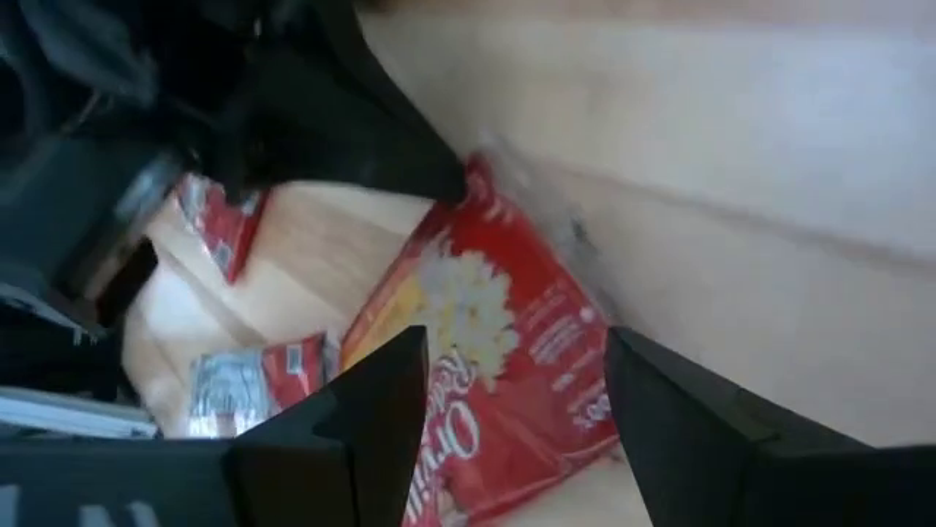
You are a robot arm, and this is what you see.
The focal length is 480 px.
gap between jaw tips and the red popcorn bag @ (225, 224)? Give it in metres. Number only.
0.285
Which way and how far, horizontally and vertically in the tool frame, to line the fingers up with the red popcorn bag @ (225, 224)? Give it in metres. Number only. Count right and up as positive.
(-0.180, -0.033)
